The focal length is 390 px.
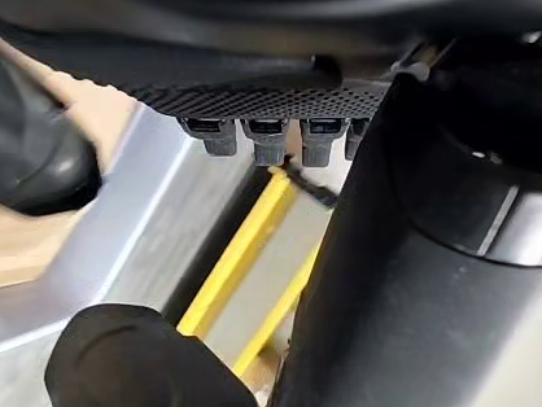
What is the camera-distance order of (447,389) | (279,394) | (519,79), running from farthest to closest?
(279,394)
(447,389)
(519,79)

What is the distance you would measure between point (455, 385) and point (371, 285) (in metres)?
0.03

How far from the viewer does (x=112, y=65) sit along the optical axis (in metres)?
0.07

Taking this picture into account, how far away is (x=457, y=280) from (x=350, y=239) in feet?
0.06

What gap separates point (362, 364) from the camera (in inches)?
2.93

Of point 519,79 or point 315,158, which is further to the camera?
point 315,158

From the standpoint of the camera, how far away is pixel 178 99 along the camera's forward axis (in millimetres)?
98

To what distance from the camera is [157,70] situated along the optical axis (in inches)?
2.63

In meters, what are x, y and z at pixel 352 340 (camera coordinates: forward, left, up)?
(0.074, -0.016, -0.026)

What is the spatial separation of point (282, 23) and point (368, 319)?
0.05 metres

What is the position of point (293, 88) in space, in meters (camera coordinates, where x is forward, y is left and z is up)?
(0.082, -0.005, 0.024)

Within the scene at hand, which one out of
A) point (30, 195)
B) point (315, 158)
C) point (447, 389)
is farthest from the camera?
point (30, 195)

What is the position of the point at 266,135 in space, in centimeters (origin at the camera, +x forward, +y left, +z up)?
(14.4, 0.1, 2.5)

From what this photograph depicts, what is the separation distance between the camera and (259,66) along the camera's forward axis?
0.210 feet

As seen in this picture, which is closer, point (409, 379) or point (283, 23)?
point (283, 23)

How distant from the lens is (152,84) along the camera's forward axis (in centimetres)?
7.6

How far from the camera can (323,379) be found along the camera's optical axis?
3.28 inches

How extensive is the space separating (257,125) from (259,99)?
1.62 inches

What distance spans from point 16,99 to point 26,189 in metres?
0.12

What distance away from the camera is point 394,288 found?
0.211 ft

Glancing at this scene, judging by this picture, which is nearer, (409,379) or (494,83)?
(494,83)

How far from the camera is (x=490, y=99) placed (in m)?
0.05

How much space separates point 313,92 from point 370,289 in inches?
1.82
